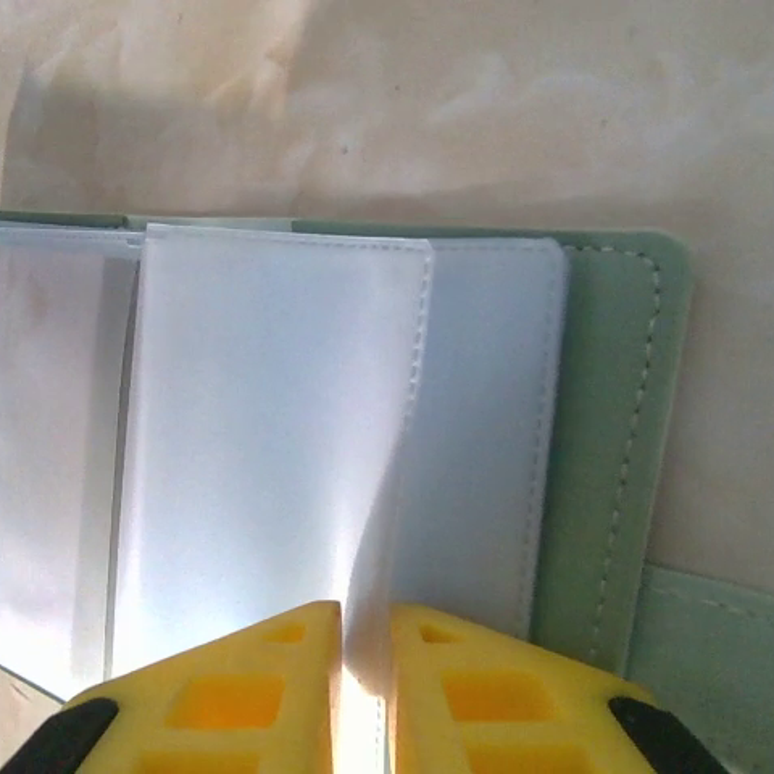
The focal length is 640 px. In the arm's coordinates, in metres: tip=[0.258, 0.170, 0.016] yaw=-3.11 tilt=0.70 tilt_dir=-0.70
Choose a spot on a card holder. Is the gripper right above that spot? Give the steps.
Card holder: pixel (621, 437)
Where the gripper would land: (367, 633)
Gap right in the picture ~ 0.035 m
Gap up in the picture ~ 0.030 m
Picture right, in the arm's axes = (cos(yaw), sin(yaw)) = (cos(-3.11), sin(-3.11)) = (-1.000, -0.032)
Picture up, in the arm's axes = (-sin(yaw), cos(yaw)) = (0.032, -1.000)
Move = gap right * picture right + gap up * picture up = 0.035 * (-1.000, -0.032) + 0.030 * (0.032, -1.000) = (-0.034, -0.031) m
Target = tip + move = (0.258, 0.170) + (-0.034, -0.031) = (0.224, 0.139) m
Distance to move = sqrt((-0.034)**2 + (-0.031)**2) = 0.046 m
Lined up (within 0.02 m)? 0.046 >= 0.02, so no
